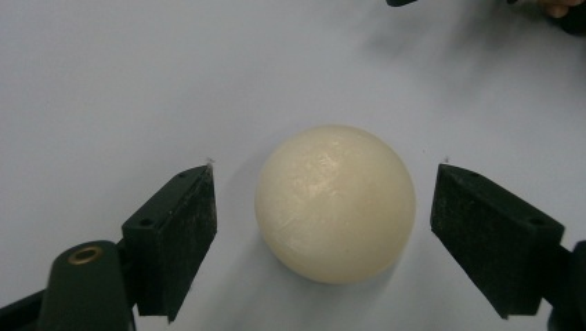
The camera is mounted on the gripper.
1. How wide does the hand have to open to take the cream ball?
About 6.1 centimetres.
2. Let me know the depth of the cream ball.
About 11.2 centimetres.
